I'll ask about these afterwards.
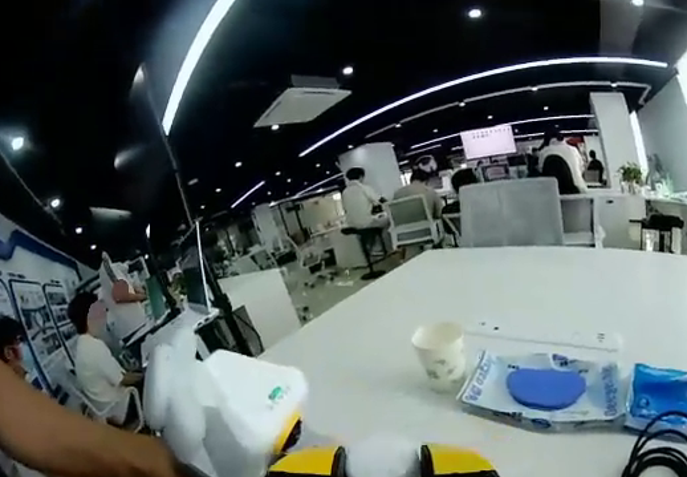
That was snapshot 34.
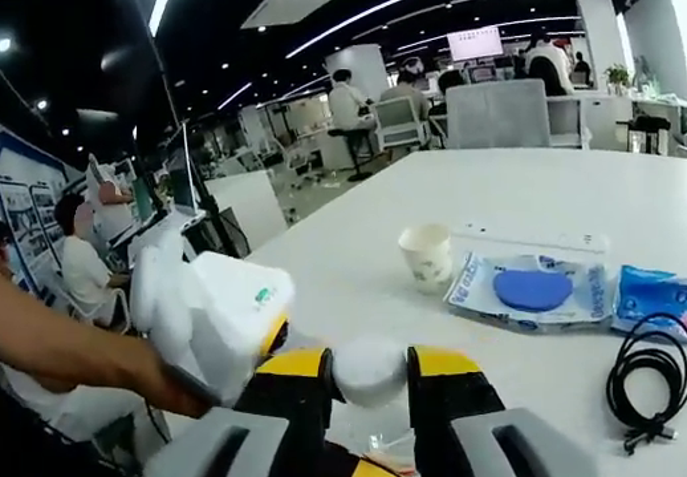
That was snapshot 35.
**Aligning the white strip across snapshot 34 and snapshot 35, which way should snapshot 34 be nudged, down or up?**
Up.

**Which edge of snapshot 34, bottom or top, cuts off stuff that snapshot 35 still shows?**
Bottom.

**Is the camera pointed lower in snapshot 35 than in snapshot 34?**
Yes.

